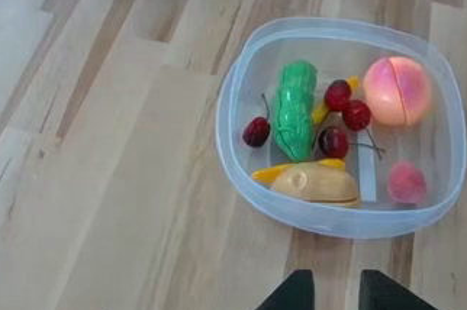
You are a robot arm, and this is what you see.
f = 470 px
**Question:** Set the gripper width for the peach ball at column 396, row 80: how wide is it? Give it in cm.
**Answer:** approx. 4.9cm

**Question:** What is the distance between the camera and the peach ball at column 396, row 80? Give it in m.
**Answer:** approx. 0.341m

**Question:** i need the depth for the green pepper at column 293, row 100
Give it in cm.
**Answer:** approx. 33.7cm

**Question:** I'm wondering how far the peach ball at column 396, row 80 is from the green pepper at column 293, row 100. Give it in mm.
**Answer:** approx. 77mm

